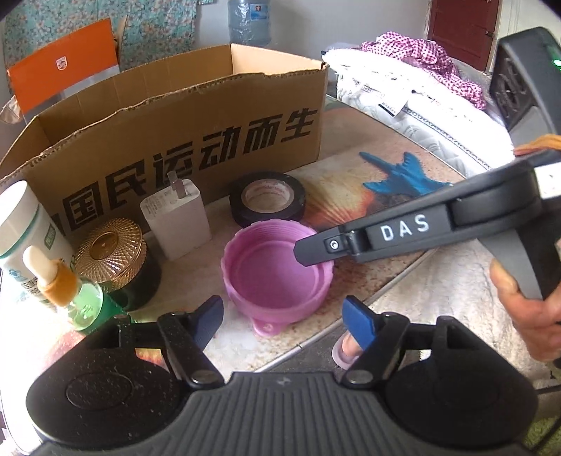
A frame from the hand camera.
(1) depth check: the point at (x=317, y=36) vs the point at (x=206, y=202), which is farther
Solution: The point at (x=317, y=36)
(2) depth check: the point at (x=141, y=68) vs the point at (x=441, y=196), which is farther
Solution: The point at (x=141, y=68)
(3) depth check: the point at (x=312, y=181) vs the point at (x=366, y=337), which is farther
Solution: The point at (x=312, y=181)
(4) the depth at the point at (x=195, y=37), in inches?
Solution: ~48.0 inches
